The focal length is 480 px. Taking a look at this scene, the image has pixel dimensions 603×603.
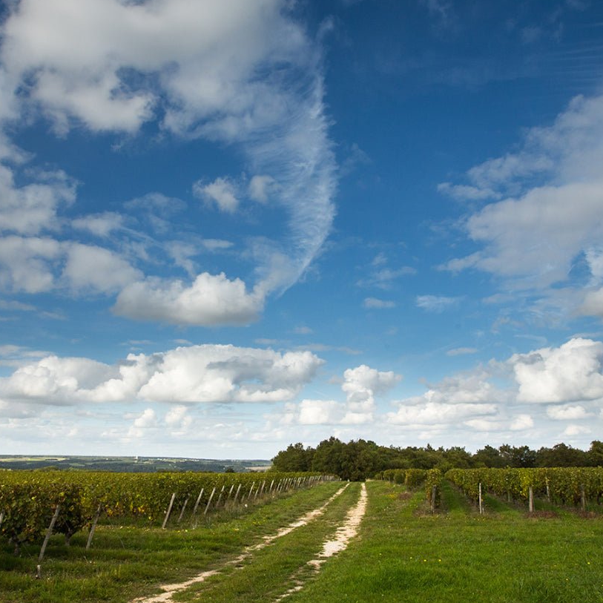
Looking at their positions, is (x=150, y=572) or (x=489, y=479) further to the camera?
(x=489, y=479)

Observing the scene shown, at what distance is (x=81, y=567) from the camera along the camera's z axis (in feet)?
41.4

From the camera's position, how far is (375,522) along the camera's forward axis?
25.1 m

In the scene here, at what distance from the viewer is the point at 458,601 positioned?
9927 millimetres

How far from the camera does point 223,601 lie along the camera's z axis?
1021 centimetres

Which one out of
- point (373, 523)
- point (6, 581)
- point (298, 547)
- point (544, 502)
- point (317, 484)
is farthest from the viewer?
point (317, 484)

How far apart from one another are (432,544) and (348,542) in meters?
3.45

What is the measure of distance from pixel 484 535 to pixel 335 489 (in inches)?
1783

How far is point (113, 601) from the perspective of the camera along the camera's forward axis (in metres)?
10.4

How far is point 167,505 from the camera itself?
24019mm

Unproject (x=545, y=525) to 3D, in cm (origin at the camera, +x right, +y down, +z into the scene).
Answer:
(1043, 973, 2108)

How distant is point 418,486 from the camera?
5234cm

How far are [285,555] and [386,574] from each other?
4.67 meters

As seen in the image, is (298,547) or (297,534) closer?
(298,547)

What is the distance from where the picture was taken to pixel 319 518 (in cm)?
2747

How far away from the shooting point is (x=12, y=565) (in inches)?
502

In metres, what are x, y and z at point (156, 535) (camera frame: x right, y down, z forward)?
(-5.54, 8.96, 17.64)

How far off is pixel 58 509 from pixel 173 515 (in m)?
11.0

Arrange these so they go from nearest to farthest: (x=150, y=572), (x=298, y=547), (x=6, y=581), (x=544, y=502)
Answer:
1. (x=6, y=581)
2. (x=150, y=572)
3. (x=298, y=547)
4. (x=544, y=502)

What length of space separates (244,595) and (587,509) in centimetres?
2741

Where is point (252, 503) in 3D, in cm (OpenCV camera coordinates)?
(-355, 1450, 3359)

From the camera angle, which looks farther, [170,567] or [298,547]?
[298,547]

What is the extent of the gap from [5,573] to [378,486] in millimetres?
62105
